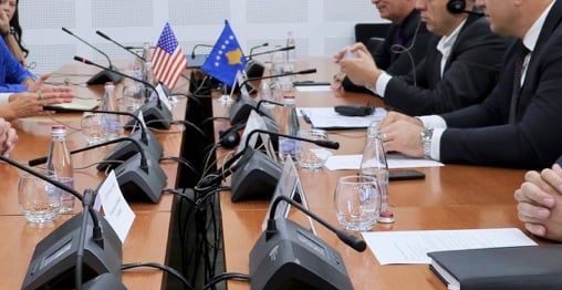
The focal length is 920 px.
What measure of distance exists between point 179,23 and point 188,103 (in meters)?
3.58

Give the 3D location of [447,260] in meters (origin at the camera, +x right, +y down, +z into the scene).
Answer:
(0.28, 0.19, 1.59)

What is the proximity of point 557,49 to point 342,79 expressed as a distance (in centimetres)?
196

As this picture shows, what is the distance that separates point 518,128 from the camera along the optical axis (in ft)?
8.63

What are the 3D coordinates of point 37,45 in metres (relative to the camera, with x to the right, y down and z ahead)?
(-2.21, -0.90, 8.20)

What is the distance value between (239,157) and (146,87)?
158cm

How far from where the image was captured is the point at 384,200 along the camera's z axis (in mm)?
1972

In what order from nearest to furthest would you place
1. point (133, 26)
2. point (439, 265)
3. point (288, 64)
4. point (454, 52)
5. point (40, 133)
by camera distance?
1. point (439, 265)
2. point (40, 133)
3. point (454, 52)
4. point (288, 64)
5. point (133, 26)

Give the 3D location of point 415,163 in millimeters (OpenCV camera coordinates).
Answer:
(373, 50, 2634)

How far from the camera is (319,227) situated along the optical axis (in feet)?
6.23

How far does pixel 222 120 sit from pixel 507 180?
1384 millimetres

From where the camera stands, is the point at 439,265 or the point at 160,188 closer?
the point at 439,265

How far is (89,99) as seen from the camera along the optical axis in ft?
13.8

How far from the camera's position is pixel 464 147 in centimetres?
263

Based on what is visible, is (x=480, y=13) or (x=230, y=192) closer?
(x=230, y=192)

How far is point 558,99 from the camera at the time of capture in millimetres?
2653

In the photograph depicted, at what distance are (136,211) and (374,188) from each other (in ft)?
1.79

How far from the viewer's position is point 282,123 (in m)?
2.55

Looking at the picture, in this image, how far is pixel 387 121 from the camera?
9.02ft

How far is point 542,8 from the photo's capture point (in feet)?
9.70

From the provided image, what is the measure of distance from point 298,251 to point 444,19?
111 inches

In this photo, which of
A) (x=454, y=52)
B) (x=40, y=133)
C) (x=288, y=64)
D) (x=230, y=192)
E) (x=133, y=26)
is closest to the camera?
(x=230, y=192)

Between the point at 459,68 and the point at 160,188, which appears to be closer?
the point at 160,188
